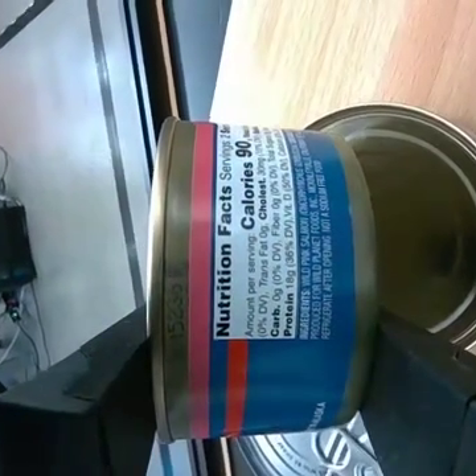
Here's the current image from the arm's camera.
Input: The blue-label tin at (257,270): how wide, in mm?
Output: The blue-label tin at (257,270): about 44 mm.
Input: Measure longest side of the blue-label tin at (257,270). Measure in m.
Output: My estimate is 0.066 m.
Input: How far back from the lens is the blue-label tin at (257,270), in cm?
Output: The camera is 8.0 cm from the blue-label tin at (257,270).
